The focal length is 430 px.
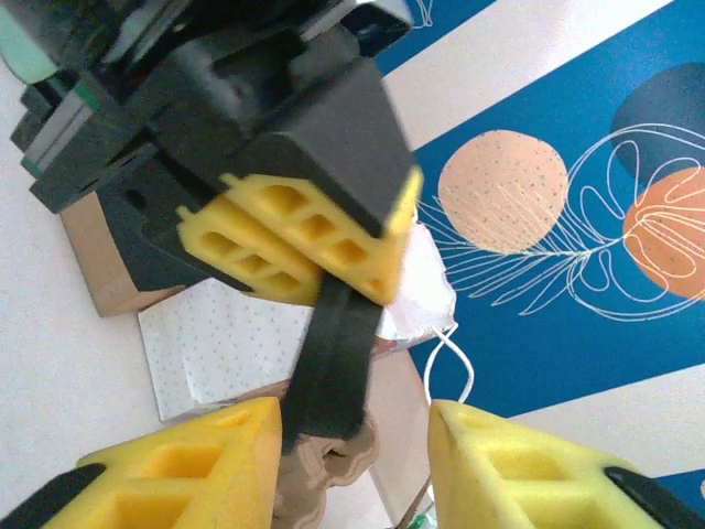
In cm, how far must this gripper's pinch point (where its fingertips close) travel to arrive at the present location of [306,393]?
2.8

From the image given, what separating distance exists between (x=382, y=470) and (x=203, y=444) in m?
0.728

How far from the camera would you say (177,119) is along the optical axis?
0.274 feet

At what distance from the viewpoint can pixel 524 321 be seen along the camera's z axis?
61.2 centimetres

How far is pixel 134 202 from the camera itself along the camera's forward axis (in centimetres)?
11.2

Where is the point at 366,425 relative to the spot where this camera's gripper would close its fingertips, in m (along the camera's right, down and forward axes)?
(0.018, 0.160, 0.425)

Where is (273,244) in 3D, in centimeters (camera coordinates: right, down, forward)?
(-2.0, -0.5, 11.5)

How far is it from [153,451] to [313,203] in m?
0.057

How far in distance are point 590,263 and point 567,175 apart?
121mm

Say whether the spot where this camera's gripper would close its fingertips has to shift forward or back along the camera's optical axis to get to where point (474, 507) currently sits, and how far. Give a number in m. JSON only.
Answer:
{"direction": "back", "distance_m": 0.030}

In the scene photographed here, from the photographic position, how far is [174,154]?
9.0 cm

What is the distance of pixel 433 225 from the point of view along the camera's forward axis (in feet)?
2.135

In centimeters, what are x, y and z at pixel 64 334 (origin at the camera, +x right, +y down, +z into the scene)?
(-25.2, 6.2, 37.7)

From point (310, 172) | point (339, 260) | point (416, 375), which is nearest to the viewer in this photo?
point (310, 172)

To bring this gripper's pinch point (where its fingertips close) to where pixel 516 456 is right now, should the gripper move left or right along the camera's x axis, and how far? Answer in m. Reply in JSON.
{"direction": "right", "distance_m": 0.026}

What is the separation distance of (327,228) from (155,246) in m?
0.050

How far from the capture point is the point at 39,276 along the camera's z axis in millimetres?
379

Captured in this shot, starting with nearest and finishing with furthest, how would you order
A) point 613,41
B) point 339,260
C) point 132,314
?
point 339,260, point 132,314, point 613,41

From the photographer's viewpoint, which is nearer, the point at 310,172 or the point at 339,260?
the point at 310,172

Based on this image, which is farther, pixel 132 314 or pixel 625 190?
pixel 625 190

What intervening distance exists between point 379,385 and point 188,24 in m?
0.679

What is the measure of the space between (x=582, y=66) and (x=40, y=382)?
26.96 inches

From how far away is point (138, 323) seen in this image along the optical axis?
44.4 cm

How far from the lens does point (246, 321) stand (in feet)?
1.237

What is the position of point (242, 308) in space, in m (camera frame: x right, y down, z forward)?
(-0.095, 0.038, 0.381)

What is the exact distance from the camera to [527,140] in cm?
58.7
